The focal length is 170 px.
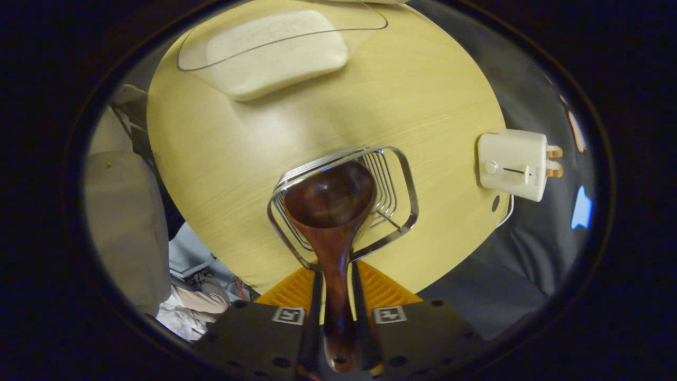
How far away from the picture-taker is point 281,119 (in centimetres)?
17.1

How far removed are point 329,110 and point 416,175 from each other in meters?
0.162

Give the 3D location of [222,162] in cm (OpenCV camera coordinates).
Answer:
(-14.3, -4.4, 16.8)

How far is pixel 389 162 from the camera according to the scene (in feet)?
0.723

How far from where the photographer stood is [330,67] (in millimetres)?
148

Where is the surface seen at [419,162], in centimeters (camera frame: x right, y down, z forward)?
(11.9, -5.5, 23.1)

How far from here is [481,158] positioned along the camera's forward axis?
240 millimetres

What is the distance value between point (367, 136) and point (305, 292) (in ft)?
0.655

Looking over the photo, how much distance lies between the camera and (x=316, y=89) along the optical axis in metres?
0.167

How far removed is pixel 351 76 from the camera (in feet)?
0.552

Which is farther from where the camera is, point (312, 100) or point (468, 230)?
point (468, 230)

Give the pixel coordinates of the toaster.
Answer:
[513,165]

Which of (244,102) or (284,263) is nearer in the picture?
(244,102)

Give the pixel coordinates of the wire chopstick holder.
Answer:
(405, 185)

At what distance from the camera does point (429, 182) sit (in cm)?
24.8

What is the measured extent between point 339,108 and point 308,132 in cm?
5.1

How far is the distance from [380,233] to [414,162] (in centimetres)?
13.5

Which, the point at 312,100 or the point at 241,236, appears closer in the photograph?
the point at 312,100

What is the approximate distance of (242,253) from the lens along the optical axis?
211mm

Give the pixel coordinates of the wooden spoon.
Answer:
(330, 211)
